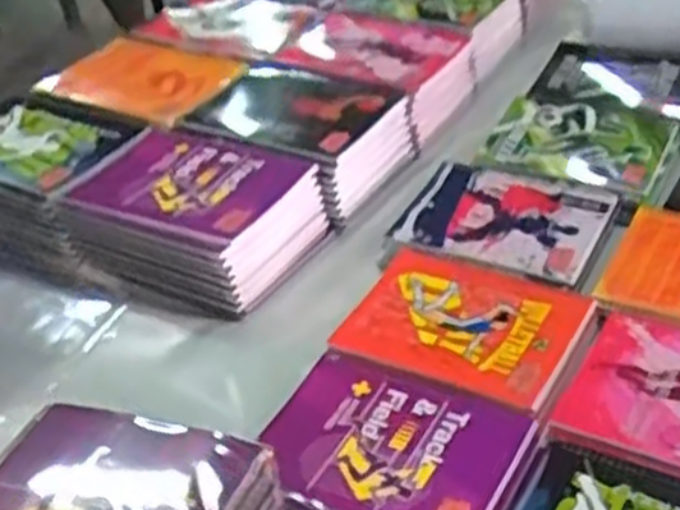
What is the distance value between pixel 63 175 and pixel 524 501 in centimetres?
53.7

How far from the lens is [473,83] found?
1.109 m

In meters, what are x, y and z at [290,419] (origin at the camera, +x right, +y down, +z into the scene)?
(-0.037, 0.126, 0.733)

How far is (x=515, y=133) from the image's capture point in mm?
996

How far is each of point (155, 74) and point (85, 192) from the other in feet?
0.670

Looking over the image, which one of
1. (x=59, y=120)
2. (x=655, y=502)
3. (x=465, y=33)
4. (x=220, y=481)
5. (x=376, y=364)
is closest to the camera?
(x=220, y=481)

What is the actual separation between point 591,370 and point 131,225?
1.359ft

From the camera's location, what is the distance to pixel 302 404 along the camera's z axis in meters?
0.742

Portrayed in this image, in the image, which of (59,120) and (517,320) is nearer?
(517,320)

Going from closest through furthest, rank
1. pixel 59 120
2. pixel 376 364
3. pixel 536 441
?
pixel 536 441
pixel 376 364
pixel 59 120

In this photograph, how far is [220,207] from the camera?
85.9cm

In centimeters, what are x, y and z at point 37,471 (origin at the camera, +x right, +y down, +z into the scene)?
(-16.4, 11.9, 54.1)

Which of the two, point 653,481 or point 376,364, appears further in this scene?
point 376,364

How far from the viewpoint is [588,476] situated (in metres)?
0.650

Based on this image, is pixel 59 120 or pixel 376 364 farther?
pixel 59 120

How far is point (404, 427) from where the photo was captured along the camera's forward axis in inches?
27.77

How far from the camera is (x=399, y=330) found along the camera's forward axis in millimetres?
793

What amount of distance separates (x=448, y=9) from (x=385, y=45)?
102mm

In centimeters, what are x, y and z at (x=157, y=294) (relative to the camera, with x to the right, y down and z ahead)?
(-16.3, 3.7, 90.0)

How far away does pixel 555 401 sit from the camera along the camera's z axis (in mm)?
716

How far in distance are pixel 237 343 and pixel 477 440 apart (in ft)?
0.758

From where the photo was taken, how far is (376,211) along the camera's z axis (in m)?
0.946

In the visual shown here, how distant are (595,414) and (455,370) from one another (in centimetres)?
11.5
